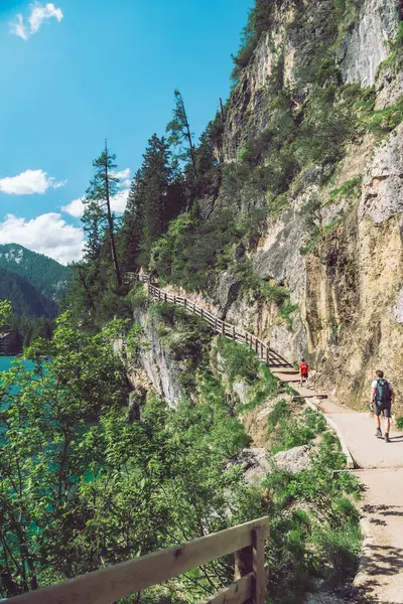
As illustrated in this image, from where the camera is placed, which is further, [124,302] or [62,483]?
[124,302]

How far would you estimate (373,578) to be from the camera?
4375 millimetres

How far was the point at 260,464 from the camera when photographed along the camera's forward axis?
8.98m

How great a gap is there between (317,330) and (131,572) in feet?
48.2

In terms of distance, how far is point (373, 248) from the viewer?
1241 cm

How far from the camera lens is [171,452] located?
646cm

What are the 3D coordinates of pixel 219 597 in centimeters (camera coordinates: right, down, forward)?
(13, 222, 281)

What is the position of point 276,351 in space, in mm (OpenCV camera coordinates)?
(3965, 2635, 19797)

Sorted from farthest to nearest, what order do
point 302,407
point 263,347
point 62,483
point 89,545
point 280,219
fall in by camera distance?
point 280,219
point 263,347
point 302,407
point 62,483
point 89,545

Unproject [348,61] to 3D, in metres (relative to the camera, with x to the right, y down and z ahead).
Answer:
(8.81, -14.45, 22.53)

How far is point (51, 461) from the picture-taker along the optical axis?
6.73m

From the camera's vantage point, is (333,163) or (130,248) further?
(130,248)

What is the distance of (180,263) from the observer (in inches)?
1307

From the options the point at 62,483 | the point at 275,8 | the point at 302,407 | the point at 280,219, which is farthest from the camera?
the point at 275,8

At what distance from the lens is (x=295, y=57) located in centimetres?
2925

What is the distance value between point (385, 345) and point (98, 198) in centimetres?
3174

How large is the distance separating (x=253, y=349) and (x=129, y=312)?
736 inches

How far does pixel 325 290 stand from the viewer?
594 inches

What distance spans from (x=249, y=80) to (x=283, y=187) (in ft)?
67.2

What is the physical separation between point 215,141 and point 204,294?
988 inches

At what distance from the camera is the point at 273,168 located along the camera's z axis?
2662 cm

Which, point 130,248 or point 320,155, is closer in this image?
point 320,155

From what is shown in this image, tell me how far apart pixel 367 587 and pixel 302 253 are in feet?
46.8
